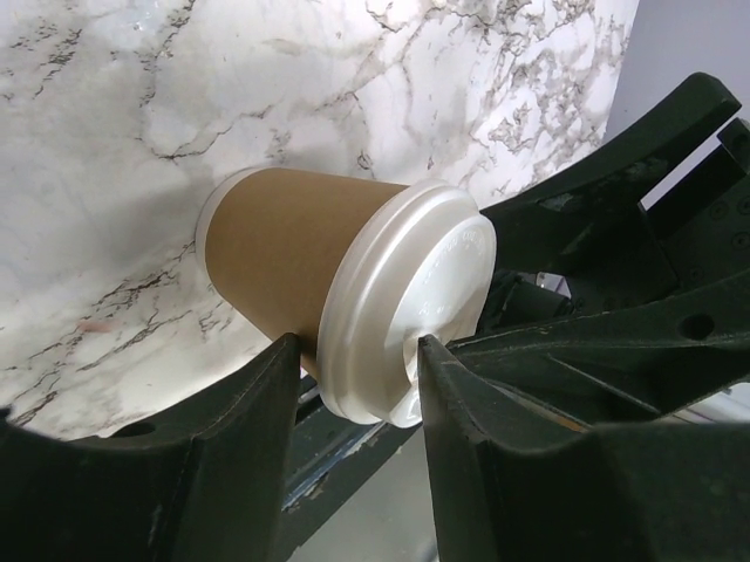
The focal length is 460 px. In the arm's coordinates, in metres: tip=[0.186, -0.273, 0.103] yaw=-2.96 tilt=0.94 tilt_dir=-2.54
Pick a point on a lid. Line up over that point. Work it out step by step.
Lid: pixel (413, 278)
Going straight down, the gripper lands at: (358, 344)
Gap right in the picture ≈ 0.008 m
Gap up in the picture ≈ 0.026 m
Picture right, in the arm's axes = (cos(yaw), sin(yaw)) = (cos(-2.96), sin(-2.96)) = (-0.984, -0.181)
Picture up, in the arm's axes = (-sin(yaw), cos(yaw)) = (0.181, -0.984)
Move = gap right · picture right + gap up · picture up = 0.008 · (-0.984, -0.181) + 0.026 · (0.181, -0.984) = (-0.003, -0.027) m
Target = tip + move = (0.186, -0.273) + (-0.003, -0.027) = (0.183, -0.300) m
Distance to move = √((-0.003)² + (-0.027)²) = 0.027 m
Lined up already (within 0.02 m)? 0.027 ≥ 0.02, so no
